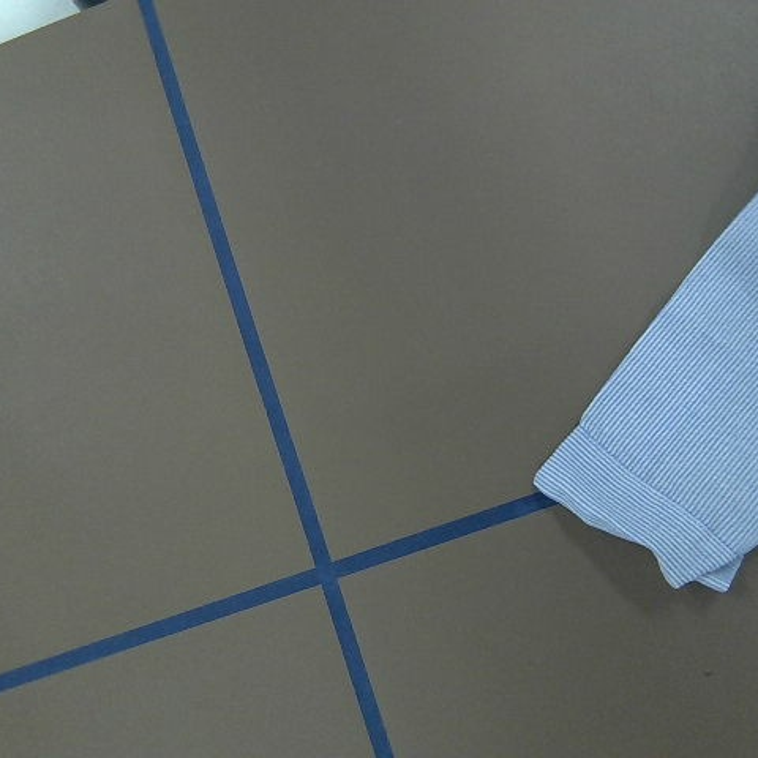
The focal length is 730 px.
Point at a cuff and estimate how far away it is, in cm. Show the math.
Position in the image: (581, 477)
Edge pixels: (554, 453), (725, 588)
Size in the image = √((725 - 554)² + (588 - 453)²) = 218 px
Physical size ≈ 11.3 cm
Depth = focal length × physical size / size in the image = 730 × 11.3 / 218 = 37.8 cm
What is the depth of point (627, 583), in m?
0.41
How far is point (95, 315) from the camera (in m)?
0.46
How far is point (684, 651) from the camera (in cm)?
40.0
